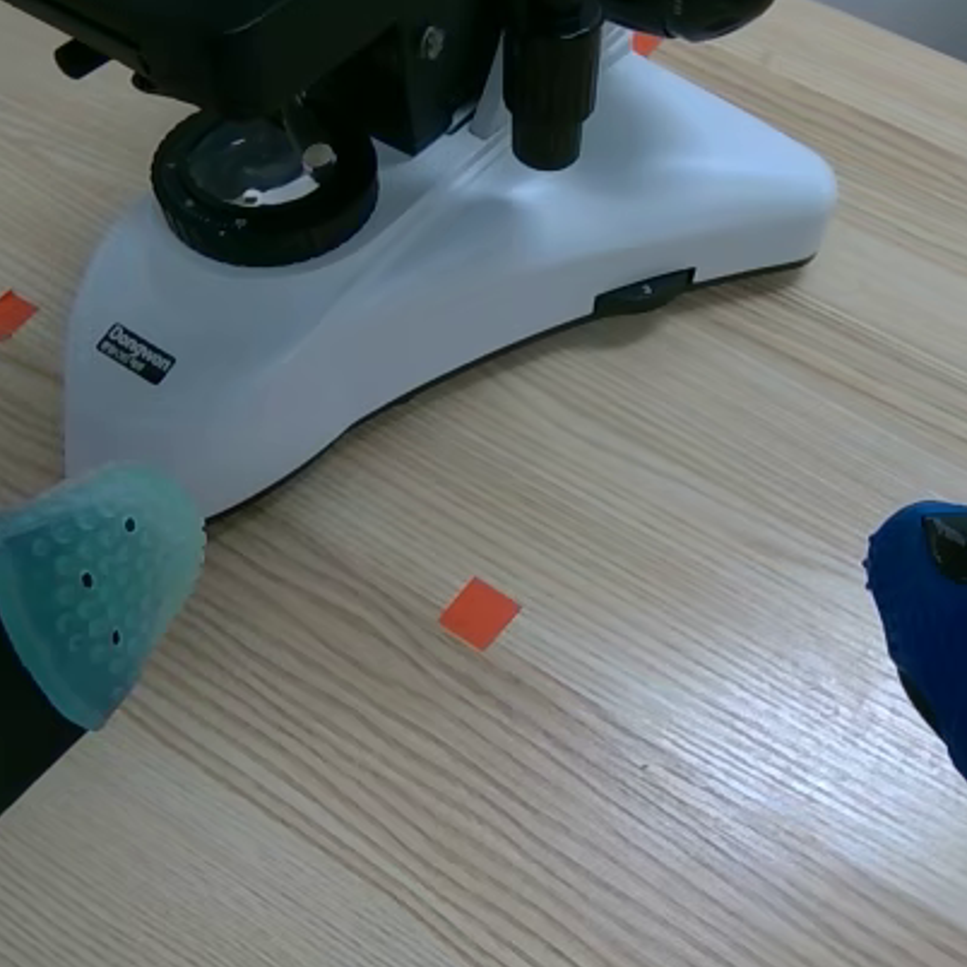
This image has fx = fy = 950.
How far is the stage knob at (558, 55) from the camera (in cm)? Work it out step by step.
True size ≈ 2.6 cm
Edges: (503, 51), (599, 58)
Size in the image = sqrt((599 - 503)^2 + (58 - 51)^2) = 96 px
Depth = focal length * true size / size in the image = 950 * 2.6 / 96 = 25.7 cm
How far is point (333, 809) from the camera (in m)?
0.27
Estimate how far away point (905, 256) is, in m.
0.40
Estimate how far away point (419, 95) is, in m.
0.28
